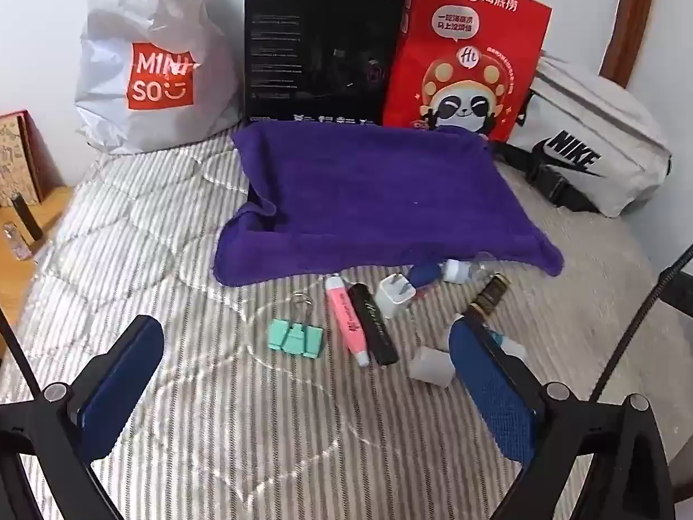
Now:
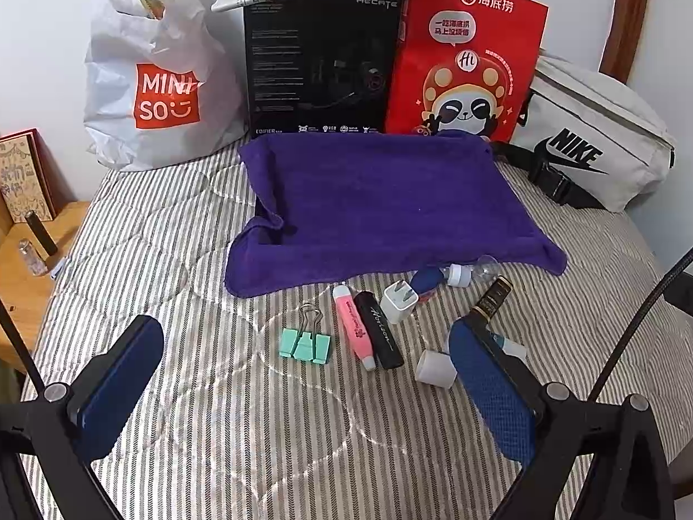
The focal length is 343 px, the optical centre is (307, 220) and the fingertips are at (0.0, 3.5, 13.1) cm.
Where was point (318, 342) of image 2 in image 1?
[309, 335]
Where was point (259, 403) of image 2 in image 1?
[246, 398]
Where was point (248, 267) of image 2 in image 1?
[238, 254]
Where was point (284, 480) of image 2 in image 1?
[270, 481]
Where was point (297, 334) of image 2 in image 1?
[288, 326]
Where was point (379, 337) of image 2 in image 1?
[374, 331]
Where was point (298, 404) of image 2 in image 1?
[286, 400]
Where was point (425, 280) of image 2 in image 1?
[422, 274]
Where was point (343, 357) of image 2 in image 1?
[335, 352]
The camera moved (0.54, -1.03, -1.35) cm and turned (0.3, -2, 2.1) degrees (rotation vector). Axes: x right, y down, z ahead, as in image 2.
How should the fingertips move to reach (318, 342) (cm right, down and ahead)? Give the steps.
Same point in image 1: (309, 335)
Lens distortion: small
With the camera's turn undone = (309, 335) rotated by (-0.3, 2, -2.1) degrees = (325, 337)
Parallax in x = 325 − 318 = 7 px, too small to triangulate
Estimated depth ≈ 28.4 cm
Right of the camera ≈ 1.0 cm
Down from the camera ≈ 10.6 cm
From the fingertips = (right, down, depth) − fingertips = (1.0, 10.6, 28.4) − (0.0, 3.5, 13.1) = (1.0, 7.1, 15.3) cm
Between the fingers? no
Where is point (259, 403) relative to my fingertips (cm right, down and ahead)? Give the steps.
Same point in image 1: (246, 398)
Lens distortion: too large to triangulate
Estimated depth ≈ 25.1 cm
Right of the camera ≈ -3.9 cm
Down from the camera ≈ 15.0 cm
From the fingertips = (right, down, depth) − fingertips = (-3.9, 15.0, 25.1) − (0.0, 3.5, 13.1) = (-3.9, 11.5, 12.0) cm
Between the fingers? no
